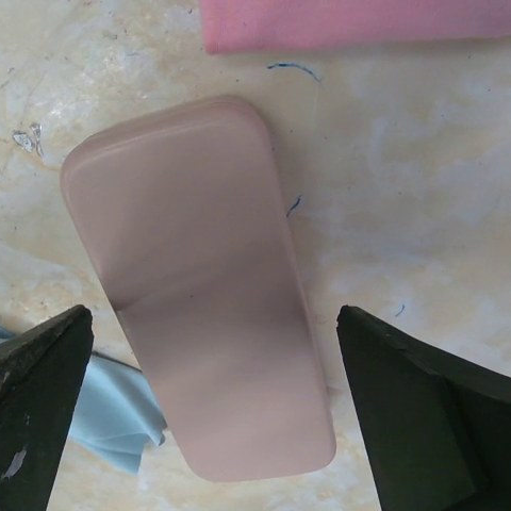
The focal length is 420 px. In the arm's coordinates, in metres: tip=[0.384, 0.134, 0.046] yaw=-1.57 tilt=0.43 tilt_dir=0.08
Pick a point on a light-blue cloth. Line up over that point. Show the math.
Light-blue cloth: pixel (117, 415)
Spot straight below the gripper: (217, 315)
Gap right in the picture ≈ -0.052 m
Gap up in the picture ≈ -0.080 m
Picture right, in the arm's axes = (cos(yaw), sin(yaw)) = (cos(-1.57), sin(-1.57)) = (0.001, -1.000)
Picture up, in the arm's axes = (-sin(yaw), cos(yaw)) = (1.000, 0.001)
Move = gap right · picture right + gap up · picture up = -0.052 · (0.001, -1.000) + (-0.080) · (1.000, 0.001) = (-0.080, 0.052) m
New position = tip + move = (0.384, 0.134) + (-0.080, 0.052) = (0.304, 0.186) m
Distance to move = √((-0.080)² + 0.052²) = 0.095 m
Lined up before the move (within 0.02 m)? 0.095 ≥ 0.02, so no
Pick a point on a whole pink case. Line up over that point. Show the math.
Whole pink case: pixel (171, 192)
Spot straight below the gripper: (217, 315)
Gap right in the picture ≈ -0.015 m
Gap up in the picture ≈ 0.045 m
Picture right, in the arm's axes = (cos(yaw), sin(yaw)) = (cos(-1.57), sin(-1.57)) = (0.001, -1.000)
Picture up, in the arm's axes = (-sin(yaw), cos(yaw)) = (1.000, 0.001)
Move = gap right · picture right + gap up · picture up = -0.015 · (0.001, -1.000) + 0.045 · (1.000, 0.001) = (0.045, 0.015) m
New position = tip + move = (0.384, 0.134) + (0.045, 0.015) = (0.429, 0.149) m
Distance to move = √(0.045² + 0.015²) = 0.047 m
Lined up before the move (within 0.02 m)? 0.047 ≥ 0.02, so no
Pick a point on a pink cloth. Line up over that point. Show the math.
Pink cloth: pixel (238, 26)
Spot straight below the gripper: (217, 315)
Gap right in the picture ≈ 0.005 m
Gap up in the picture ≈ 0.092 m
Picture right, in the arm's axes = (cos(yaw), sin(yaw)) = (cos(-1.57), sin(-1.57)) = (0.001, -1.000)
Picture up, in the arm's axes = (-sin(yaw), cos(yaw)) = (1.000, 0.001)
Move = gap right · picture right + gap up · picture up = 0.005 · (0.001, -1.000) + 0.092 · (1.000, 0.001) = (0.092, -0.005) m
New position = tip + move = (0.384, 0.134) + (0.092, -0.005) = (0.476, 0.129) m
Distance to move = √(0.092² + (-0.005)²) = 0.092 m
Lined up before the move (within 0.02 m)? 0.092 ≥ 0.02, so no
